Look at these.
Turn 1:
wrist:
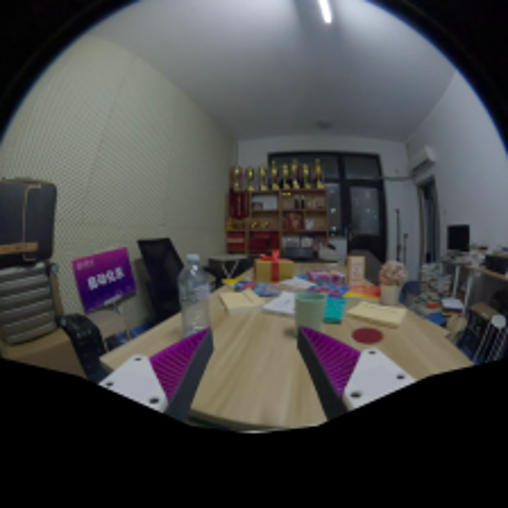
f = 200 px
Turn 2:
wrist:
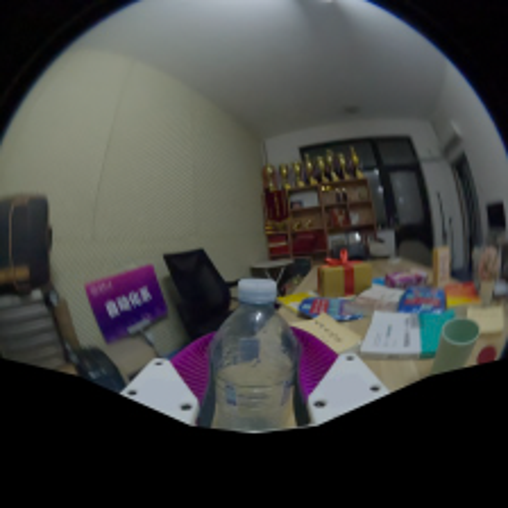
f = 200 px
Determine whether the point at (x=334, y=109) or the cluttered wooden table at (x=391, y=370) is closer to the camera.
Depth-wise, of the point at (x=334, y=109) and the cluttered wooden table at (x=391, y=370), the nearer is the cluttered wooden table at (x=391, y=370).
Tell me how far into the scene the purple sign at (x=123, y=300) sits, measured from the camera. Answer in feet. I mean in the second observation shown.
The distance from the camera to the purple sign at (x=123, y=300) is 3.9 feet.
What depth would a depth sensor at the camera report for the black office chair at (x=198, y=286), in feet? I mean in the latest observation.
The range from the camera to the black office chair at (x=198, y=286) is 5.1 feet.
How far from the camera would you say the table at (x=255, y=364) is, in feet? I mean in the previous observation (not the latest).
Relative to the camera, the table at (x=255, y=364) sits at a depth of 1.3 feet.
